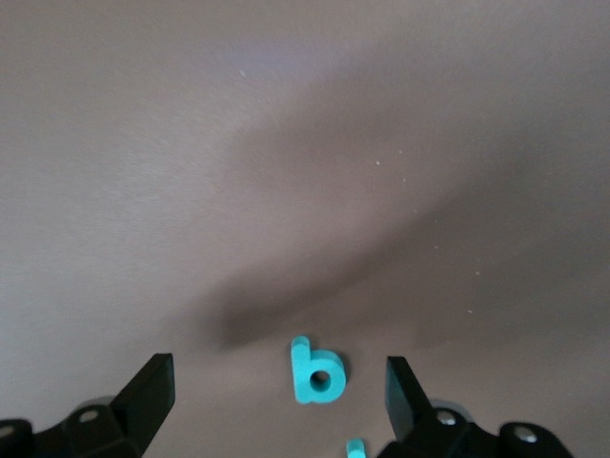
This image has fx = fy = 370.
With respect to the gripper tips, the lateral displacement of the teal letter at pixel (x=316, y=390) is 1.5 centimeters to the right.
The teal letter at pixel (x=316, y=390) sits 17.4 centimeters from the camera.
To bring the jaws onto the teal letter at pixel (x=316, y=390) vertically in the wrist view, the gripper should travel 1.7 centimeters down.
